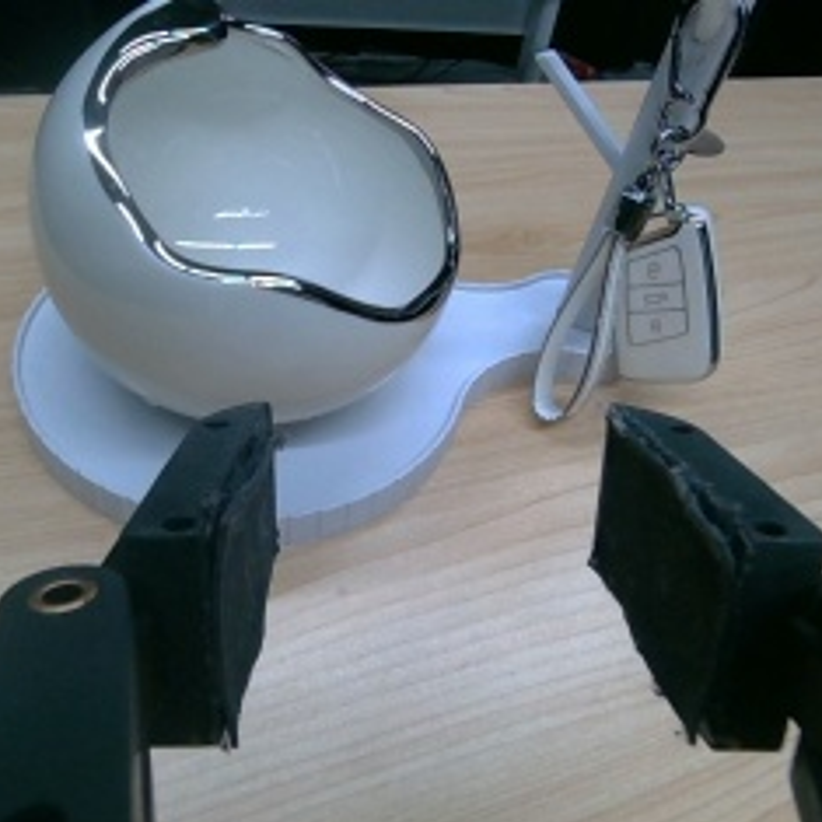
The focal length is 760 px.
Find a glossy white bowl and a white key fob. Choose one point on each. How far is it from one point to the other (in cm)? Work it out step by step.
Glossy white bowl: pixel (246, 232), depth ≈ 28.5 cm
White key fob: pixel (669, 337), depth ≈ 28.6 cm
Gap across the image ≈ 16.4 cm
Depth gap = 28.6 - 28.5 = 0.1 cm
Total distance = √(gap across the image² + depth gap²) = √(16.4² + 0.1²) = 16.4 cm
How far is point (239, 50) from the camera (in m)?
0.254
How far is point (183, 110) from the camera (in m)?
0.268
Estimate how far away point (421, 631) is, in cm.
23.4
